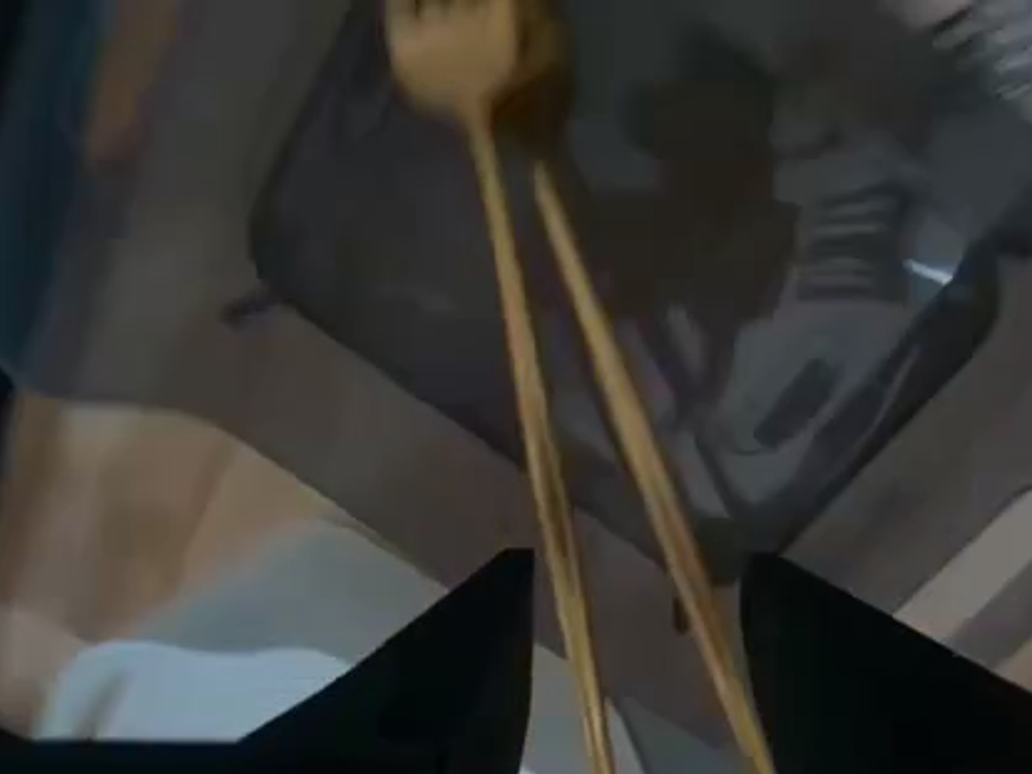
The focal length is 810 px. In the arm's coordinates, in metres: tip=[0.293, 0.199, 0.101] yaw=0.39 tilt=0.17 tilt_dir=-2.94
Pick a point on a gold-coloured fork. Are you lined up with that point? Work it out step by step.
Gold-coloured fork: pixel (438, 83)
Where the gripper would land: (689, 397)
Gap right in the picture ≈ -0.057 m
Gap up in the picture ≈ 0.075 m
Picture right, in the arm's axes = (cos(yaw), sin(yaw)) = (cos(0.39), sin(0.39)) = (0.925, 0.380)
Picture up, in the arm's axes = (-sin(yaw), cos(yaw)) = (-0.380, 0.925)
Move = gap right × picture right + gap up × picture up = -0.057 × (0.925, 0.380) + 0.075 × (-0.380, 0.925) = (-0.081, 0.048) m
Target = tip + move = (0.293, 0.199) + (-0.081, 0.048) = (0.212, 0.247) m
Distance to move = √((-0.081)² + 0.048²) = 0.094 m
Lined up (within 0.02 m)? 0.094 ≥ 0.02, so no
